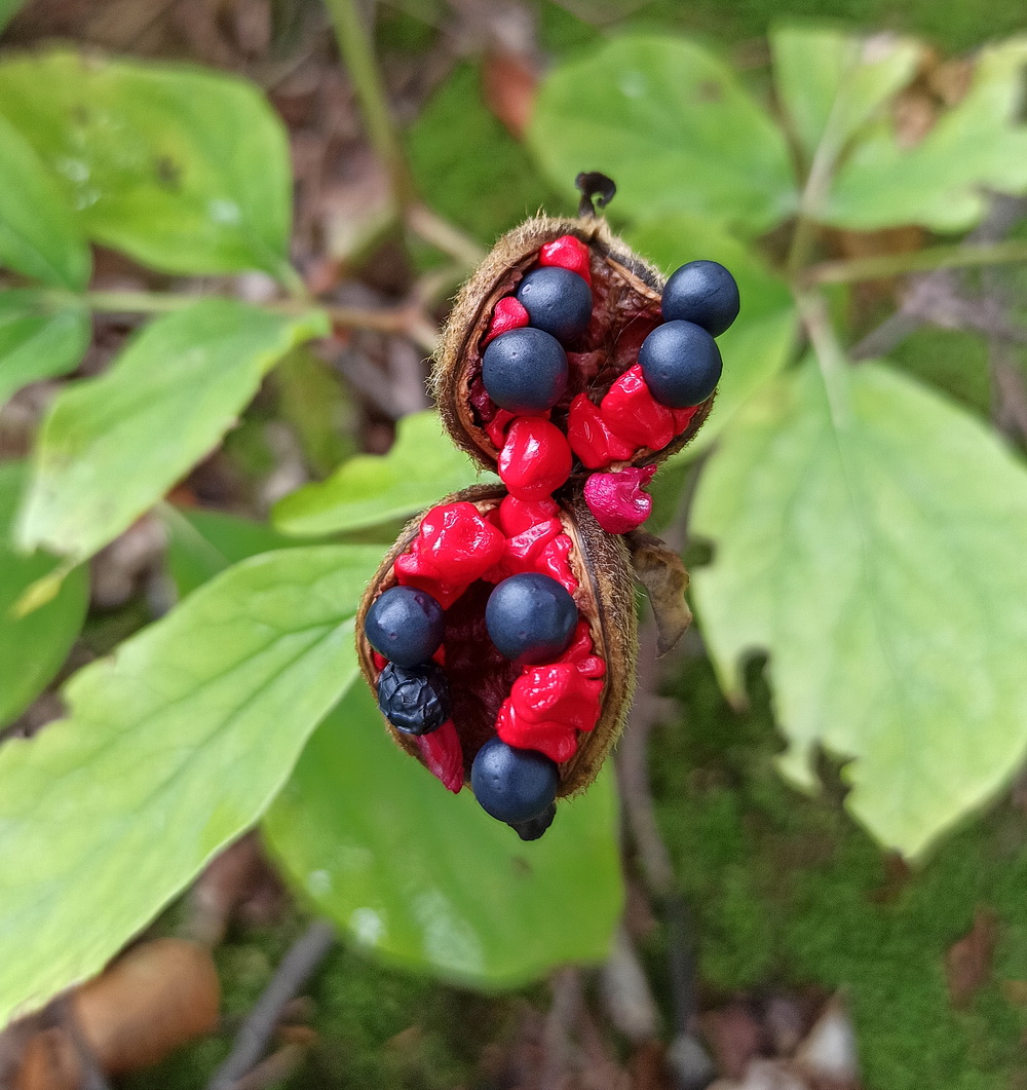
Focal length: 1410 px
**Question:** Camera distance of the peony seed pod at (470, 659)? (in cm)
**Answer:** 12.7 cm or so.

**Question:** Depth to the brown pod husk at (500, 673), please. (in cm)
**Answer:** It's roughly 12.5 cm from the lens.

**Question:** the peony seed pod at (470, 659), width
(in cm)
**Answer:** It measures about 2.3 cm.

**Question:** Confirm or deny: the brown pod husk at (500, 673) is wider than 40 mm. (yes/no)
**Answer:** No

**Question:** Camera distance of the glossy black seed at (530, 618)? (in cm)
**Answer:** Looks like 10.9 cm.

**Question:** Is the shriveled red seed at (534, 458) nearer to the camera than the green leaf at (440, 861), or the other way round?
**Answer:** The shriveled red seed is closer to the camera.

